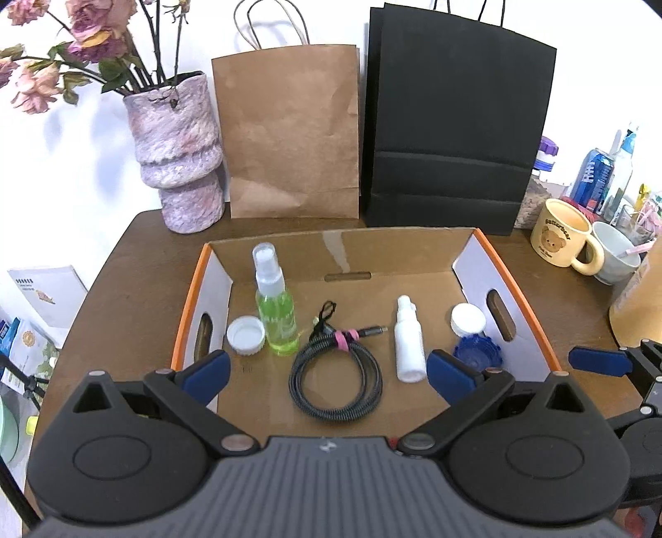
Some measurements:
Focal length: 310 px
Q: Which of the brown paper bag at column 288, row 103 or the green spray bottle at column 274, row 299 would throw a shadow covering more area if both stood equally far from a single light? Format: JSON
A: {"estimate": "the brown paper bag"}
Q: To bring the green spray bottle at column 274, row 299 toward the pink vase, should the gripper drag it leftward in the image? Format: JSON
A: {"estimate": "yes"}
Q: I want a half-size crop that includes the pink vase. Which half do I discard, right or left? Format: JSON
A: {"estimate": "right"}
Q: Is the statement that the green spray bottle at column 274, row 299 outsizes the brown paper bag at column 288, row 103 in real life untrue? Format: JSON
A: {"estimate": "yes"}
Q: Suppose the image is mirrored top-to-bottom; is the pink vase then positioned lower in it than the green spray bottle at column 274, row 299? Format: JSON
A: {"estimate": "yes"}
